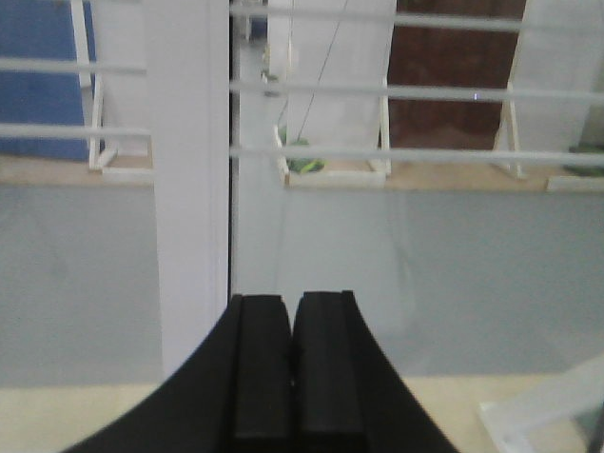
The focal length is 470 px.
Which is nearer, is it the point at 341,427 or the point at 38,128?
the point at 341,427

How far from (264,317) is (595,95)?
0.532 metres

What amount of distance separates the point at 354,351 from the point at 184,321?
48.9 centimetres

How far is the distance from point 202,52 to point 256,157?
12.4cm

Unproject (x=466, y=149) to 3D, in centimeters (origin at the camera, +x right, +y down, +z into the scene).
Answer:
(18.6, -8.7, 53.5)

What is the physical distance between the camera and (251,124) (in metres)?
0.487

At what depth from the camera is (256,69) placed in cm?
42.9

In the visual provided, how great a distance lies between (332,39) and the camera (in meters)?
0.462

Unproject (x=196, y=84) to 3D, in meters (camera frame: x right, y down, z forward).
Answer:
(-0.099, -0.134, 0.434)

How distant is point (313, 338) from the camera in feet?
0.309

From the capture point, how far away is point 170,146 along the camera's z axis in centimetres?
45.5

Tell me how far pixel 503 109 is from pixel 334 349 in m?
0.500

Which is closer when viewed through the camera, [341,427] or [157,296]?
[341,427]

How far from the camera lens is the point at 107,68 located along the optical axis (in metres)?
0.497

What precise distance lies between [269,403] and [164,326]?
50.2cm

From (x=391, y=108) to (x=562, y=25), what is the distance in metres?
0.200

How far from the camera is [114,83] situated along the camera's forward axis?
1.645 feet

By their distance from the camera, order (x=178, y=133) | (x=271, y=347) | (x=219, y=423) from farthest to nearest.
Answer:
(x=178, y=133) > (x=271, y=347) > (x=219, y=423)

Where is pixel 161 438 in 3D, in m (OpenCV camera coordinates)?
(-0.020, 0.029, 0.067)

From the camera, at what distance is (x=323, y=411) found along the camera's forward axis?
76mm

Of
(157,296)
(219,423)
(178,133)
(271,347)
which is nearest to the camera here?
(219,423)

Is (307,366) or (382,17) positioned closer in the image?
(307,366)

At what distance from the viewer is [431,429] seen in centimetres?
7.1
